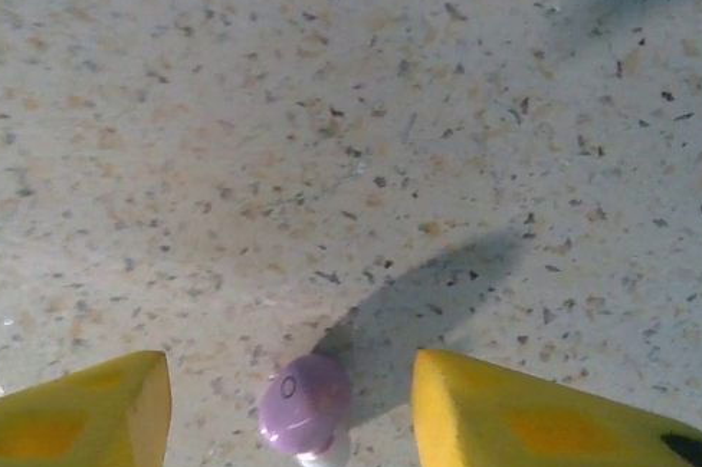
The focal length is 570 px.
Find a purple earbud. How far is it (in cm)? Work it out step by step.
Pixel: (304, 410)
Endpoints: (304, 357), (304, 466)
Apparent span = 466 - 357 = 109 px
Physical span ≈ 2.2 cm
Distance = focal length * physical span / apparent span = 570 * 2.2 / 109 = 11.5 cm
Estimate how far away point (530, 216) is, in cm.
10.7
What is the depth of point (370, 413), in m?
0.123
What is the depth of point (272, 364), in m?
0.122
